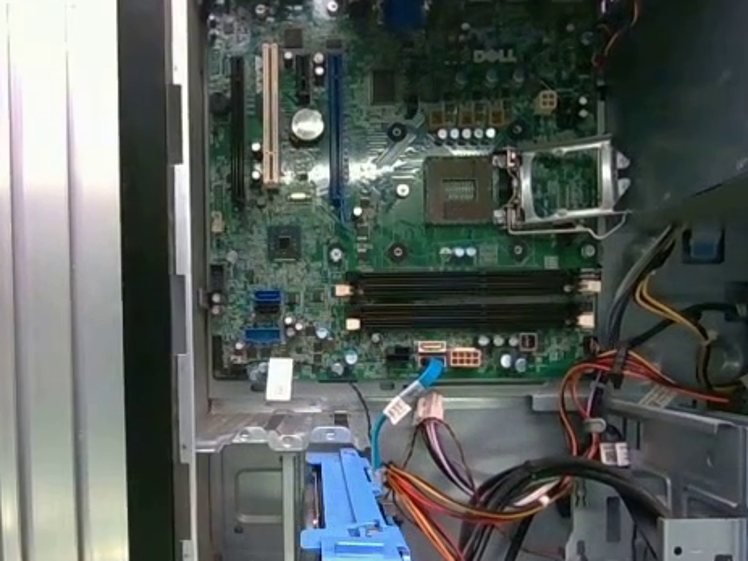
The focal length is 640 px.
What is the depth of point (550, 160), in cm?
39.6
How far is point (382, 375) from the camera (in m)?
0.406
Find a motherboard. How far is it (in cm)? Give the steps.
Location: (370, 125)
Edges: (403, 10), (403, 377)
Size in the image = 377 - 10 = 367 px
True size ≈ 22.9 cm
Depth = focal length × true size / size in the image = 640 × 22.9 / 367 = 39.9 cm
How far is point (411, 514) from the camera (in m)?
0.360
